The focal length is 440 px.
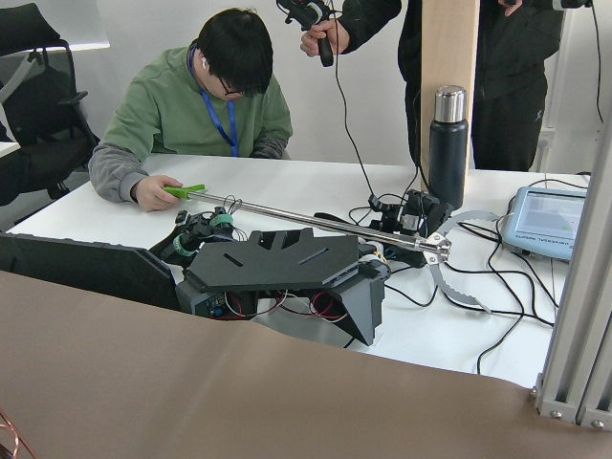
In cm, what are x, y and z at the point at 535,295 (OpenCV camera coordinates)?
(35.2, 10.5, 68.3)

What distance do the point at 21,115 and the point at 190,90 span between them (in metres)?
1.754

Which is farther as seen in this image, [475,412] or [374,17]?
[374,17]

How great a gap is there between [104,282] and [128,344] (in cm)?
19.9

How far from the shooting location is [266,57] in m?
1.166

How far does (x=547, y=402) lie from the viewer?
0.394 m

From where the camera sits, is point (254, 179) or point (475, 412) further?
point (254, 179)

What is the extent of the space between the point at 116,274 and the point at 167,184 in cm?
40.4

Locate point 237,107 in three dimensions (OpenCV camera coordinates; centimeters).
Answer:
(-22.9, -39.7, 145.5)

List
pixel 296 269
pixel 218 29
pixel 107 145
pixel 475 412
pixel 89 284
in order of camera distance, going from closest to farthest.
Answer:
pixel 475 412, pixel 296 269, pixel 89 284, pixel 218 29, pixel 107 145

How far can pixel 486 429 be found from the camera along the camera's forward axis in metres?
0.402

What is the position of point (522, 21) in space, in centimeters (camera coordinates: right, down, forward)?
(50.8, -48.7, 103.9)

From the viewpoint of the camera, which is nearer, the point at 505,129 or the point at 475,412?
the point at 475,412

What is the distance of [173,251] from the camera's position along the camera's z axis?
0.767 m

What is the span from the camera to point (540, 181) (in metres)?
0.965

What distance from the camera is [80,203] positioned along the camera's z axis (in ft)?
3.828

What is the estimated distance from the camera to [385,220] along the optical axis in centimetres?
79.6

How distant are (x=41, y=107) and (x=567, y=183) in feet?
8.816

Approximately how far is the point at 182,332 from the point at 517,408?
387mm

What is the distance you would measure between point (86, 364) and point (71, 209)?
28.56 inches

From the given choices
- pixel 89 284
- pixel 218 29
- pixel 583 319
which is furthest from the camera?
pixel 218 29

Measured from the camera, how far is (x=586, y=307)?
0.336m

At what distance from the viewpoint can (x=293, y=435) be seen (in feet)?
1.390
